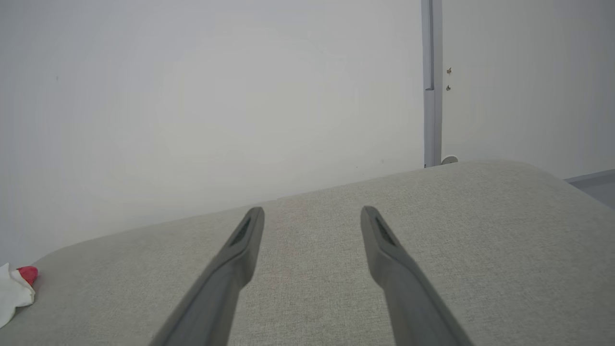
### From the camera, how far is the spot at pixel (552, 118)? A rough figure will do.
~59 cm

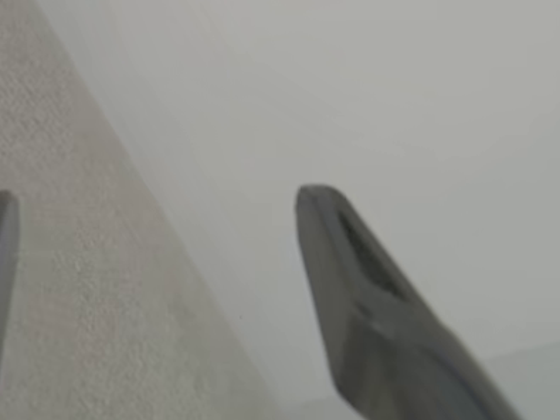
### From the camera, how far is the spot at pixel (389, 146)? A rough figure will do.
~66 cm

